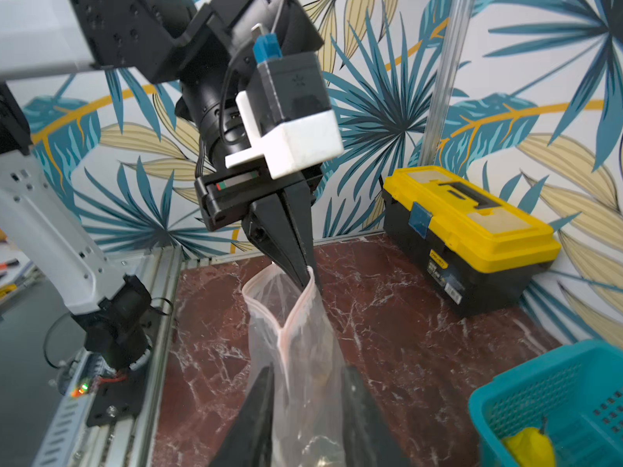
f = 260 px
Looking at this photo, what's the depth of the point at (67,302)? 348 mm
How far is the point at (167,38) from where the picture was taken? 178 mm
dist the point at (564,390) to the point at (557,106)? 443 mm
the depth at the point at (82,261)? 336 mm
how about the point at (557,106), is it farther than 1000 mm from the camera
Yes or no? No
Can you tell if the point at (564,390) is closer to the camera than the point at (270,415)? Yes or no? No
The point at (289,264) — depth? 203 mm
